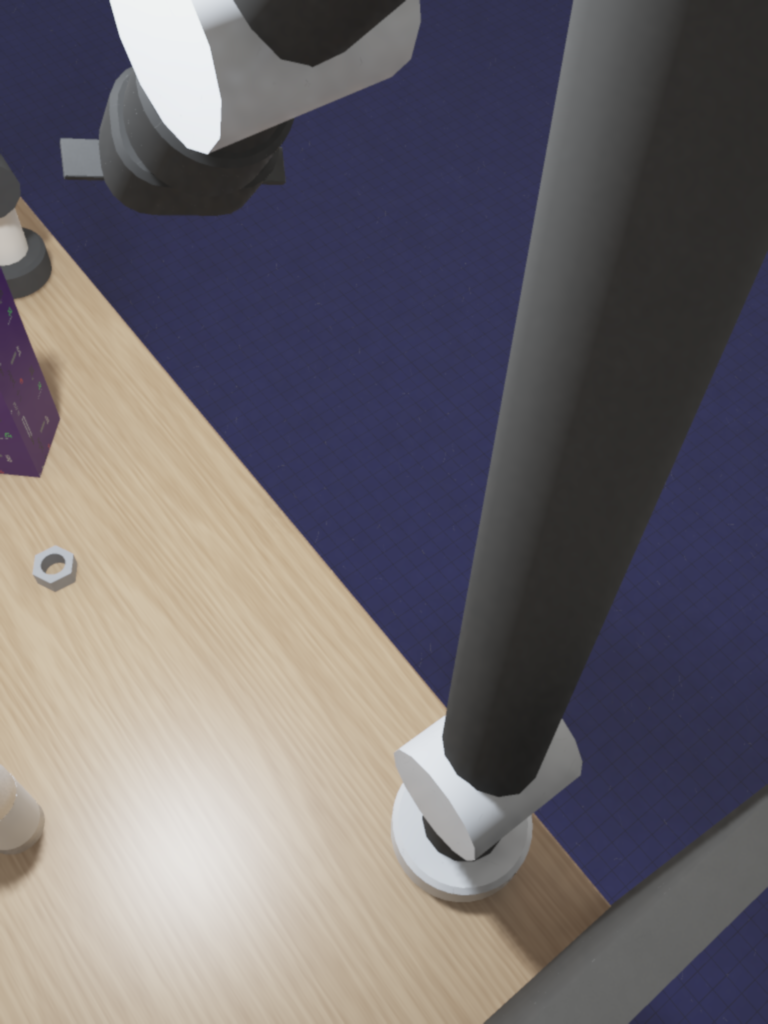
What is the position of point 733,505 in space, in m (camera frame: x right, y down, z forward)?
(0.735, -0.014, 2.030)

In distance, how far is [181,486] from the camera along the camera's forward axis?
0.89 m

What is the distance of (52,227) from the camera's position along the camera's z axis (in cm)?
238.4

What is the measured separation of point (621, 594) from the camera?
1905 mm

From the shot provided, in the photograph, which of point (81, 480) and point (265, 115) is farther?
point (81, 480)

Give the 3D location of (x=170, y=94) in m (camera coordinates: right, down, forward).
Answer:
(-0.079, -0.154, 0.355)

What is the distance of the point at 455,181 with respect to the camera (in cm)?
254.0

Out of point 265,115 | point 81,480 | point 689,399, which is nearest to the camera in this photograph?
point 689,399

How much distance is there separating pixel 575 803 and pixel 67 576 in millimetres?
1145

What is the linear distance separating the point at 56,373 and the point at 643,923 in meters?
0.80

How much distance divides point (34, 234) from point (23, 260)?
0.04 m

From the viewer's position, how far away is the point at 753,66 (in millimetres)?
186

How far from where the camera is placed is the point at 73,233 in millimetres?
2376

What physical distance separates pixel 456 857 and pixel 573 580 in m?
0.40

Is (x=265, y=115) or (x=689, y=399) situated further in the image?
(x=265, y=115)

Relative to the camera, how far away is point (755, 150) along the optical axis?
0.20 meters

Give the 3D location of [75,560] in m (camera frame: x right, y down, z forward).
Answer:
(-0.267, 0.042, 0.836)

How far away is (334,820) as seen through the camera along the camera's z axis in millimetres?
736

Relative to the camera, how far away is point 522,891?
0.71 meters

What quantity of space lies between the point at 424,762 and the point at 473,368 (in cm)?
171.7

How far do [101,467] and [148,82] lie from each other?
572 millimetres

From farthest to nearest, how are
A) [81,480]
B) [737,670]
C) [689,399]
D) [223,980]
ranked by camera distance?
[737,670]
[81,480]
[223,980]
[689,399]
